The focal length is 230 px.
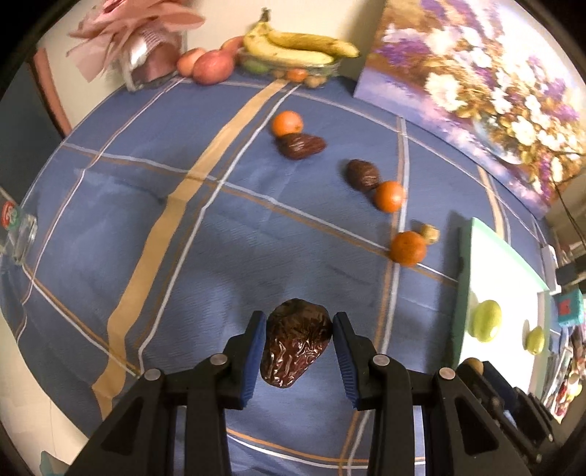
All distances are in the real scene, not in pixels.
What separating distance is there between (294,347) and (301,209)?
0.470 ft

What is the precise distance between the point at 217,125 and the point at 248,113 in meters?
0.049

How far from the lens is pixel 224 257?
19.2 centimetres

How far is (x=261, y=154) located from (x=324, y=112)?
13.8 centimetres

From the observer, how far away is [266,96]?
0.288 meters

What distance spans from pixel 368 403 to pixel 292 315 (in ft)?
0.212

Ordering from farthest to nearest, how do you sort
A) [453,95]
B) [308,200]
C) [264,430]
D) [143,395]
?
[453,95] > [308,200] > [264,430] > [143,395]

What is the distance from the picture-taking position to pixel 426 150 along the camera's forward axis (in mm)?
297

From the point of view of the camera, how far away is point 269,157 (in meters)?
0.239

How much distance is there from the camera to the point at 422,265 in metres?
0.219

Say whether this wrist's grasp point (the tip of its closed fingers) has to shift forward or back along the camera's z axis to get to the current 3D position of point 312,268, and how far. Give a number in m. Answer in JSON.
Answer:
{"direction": "forward", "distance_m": 0.070}

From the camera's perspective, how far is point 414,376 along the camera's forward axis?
0.069m

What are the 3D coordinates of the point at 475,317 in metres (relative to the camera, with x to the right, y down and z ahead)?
(0.206, 0.069, 0.191)

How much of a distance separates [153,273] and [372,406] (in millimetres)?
198

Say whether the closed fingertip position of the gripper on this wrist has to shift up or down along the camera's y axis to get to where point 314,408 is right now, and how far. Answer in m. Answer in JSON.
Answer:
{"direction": "down", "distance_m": 0.090}

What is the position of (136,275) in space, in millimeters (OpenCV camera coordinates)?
(-151, 17, 173)

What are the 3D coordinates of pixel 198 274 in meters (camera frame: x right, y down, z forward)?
(-0.085, 0.015, 0.183)

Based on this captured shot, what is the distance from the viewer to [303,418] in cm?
15.1

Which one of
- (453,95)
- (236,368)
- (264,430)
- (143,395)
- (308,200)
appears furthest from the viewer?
(453,95)

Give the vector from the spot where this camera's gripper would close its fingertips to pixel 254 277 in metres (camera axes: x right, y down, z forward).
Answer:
(-0.035, -0.018, 0.059)

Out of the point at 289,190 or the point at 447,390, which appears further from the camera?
the point at 289,190

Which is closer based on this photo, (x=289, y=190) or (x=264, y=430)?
(x=264, y=430)

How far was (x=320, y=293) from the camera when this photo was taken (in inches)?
7.60

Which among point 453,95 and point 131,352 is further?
point 453,95

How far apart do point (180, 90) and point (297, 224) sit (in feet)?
1.163

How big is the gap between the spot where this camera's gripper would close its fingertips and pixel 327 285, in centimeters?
7.2

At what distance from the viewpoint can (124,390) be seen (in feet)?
0.429
